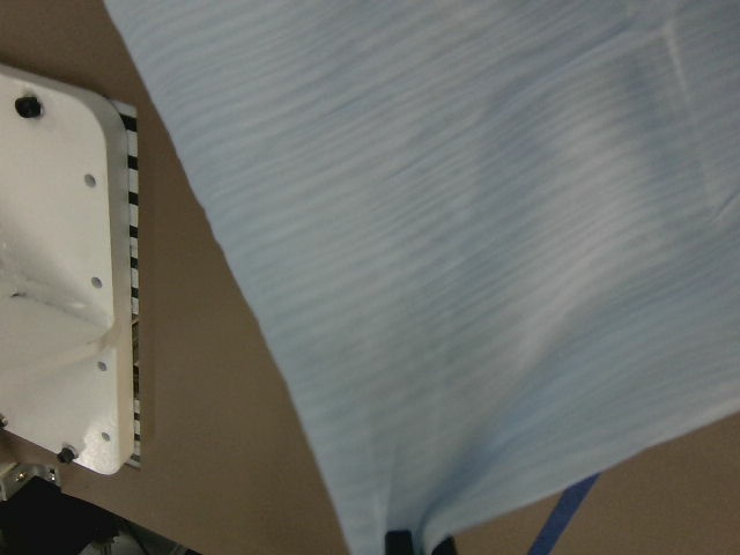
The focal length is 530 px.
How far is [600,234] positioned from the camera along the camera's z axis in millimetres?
211

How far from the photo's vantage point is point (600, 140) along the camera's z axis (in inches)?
7.94

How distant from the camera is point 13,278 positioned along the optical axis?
0.976 feet

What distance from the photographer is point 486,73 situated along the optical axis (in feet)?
0.668

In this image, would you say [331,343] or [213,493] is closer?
[331,343]

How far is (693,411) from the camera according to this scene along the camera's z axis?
21.5 cm

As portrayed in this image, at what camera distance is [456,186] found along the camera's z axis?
219 millimetres

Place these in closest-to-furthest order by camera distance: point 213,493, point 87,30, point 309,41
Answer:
point 309,41, point 87,30, point 213,493

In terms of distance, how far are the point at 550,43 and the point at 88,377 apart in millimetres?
302

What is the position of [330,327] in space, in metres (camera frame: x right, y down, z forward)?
(-0.019, 0.024, 0.243)

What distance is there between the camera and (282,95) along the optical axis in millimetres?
224

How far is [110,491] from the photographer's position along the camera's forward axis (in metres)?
0.387

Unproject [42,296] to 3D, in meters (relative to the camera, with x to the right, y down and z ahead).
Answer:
(-0.182, 0.011, 0.296)

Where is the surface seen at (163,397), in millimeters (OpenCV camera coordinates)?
(-127, 74, 328)

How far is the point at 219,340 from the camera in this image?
294 millimetres

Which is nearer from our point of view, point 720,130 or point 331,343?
point 720,130

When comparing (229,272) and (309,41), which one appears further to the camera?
(229,272)

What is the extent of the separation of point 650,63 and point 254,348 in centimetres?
22.2

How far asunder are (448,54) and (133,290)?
8.20 inches

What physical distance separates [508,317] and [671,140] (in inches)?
3.55

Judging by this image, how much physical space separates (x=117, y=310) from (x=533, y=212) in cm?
22.3

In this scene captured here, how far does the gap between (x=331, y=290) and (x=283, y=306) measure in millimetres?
25

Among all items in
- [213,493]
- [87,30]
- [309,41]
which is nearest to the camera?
[309,41]
